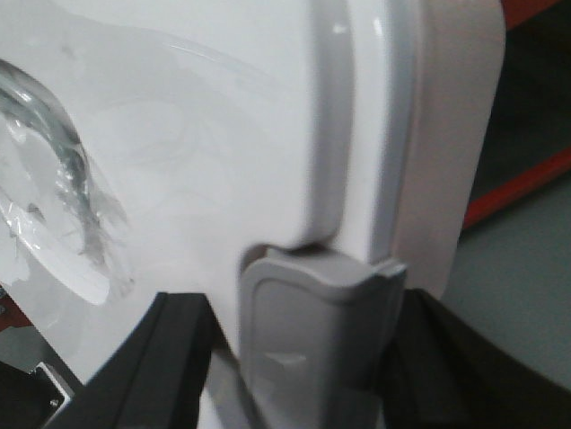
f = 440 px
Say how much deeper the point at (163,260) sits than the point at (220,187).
0.025m.
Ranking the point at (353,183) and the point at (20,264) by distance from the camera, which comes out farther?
The point at (20,264).
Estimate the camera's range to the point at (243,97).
0.084m.
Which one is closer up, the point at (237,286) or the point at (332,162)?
The point at (332,162).
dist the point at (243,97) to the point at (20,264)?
0.250m.
